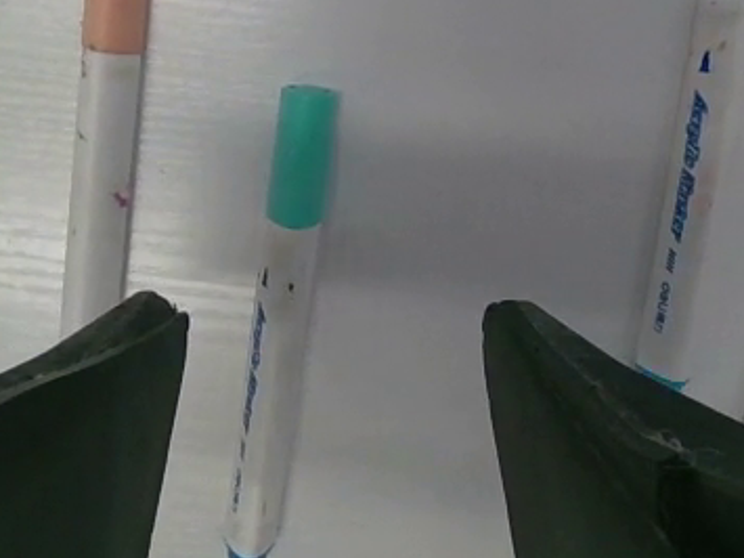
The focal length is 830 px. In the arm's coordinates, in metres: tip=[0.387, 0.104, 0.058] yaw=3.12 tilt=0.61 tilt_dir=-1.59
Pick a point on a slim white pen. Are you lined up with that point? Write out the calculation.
Slim white pen: at (719, 15)
Going straight down, the gripper lands at: (333, 237)
Gap right in the image ≈ 0.083 m
Gap up in the image ≈ 0.052 m
Image right, in the arm's axes = (cos(yaw), sin(yaw)) = (cos(3.12), sin(3.12)) = (-1.000, 0.022)
Image up, in the arm's axes = (-sin(yaw), cos(yaw)) = (-0.022, -1.000)
Move = gap right × image right + gap up × image up = 0.083 × (-1.000, 0.022) + 0.052 × (-0.022, -1.000) = (-0.084, -0.050) m
New position = tip + move = (0.387, 0.104) + (-0.084, -0.050) = (0.303, 0.054) m
Length of the move = √((-0.084)² + (-0.050)²) = 0.098 m
Lined up (within 0.02 m)? 0.098 ≥ 0.02, so no
